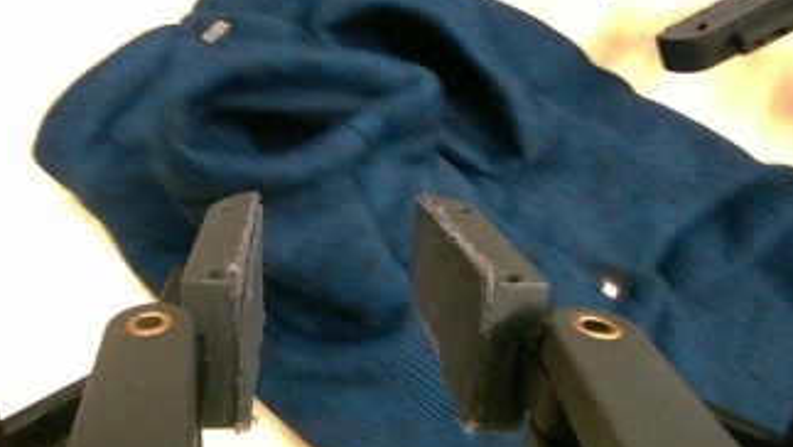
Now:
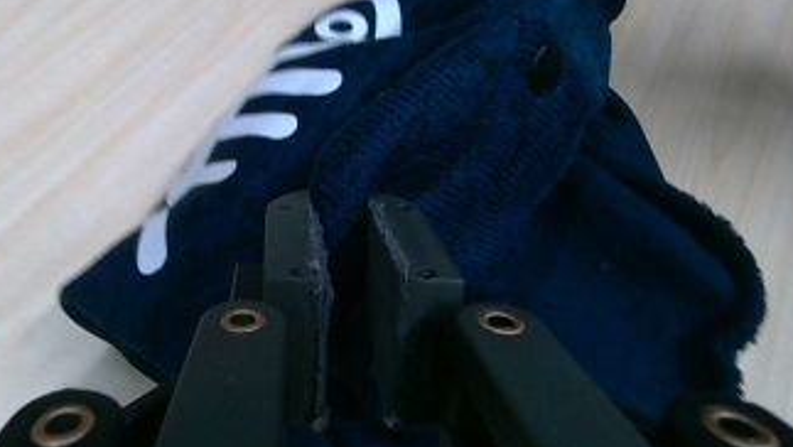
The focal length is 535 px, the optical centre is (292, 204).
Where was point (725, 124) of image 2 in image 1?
out of view
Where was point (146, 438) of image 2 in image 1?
on the gripper
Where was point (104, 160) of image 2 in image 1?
hidden
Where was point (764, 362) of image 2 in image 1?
out of view
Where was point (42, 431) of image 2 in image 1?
on the gripper
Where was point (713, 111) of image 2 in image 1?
out of view
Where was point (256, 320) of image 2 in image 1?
on the gripper
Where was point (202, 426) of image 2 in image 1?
on the gripper
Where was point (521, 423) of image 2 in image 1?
on the gripper
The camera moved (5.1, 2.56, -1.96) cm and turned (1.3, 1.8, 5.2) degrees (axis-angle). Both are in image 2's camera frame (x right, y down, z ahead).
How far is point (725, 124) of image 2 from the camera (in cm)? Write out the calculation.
Match in image 1: out of view, so can't triangulate
Depth by eye: about 25.5 cm
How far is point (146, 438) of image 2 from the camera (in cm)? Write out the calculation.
Match in image 1: it moves with the camera, so can't triangulate
Depth by eye: about 6.4 cm
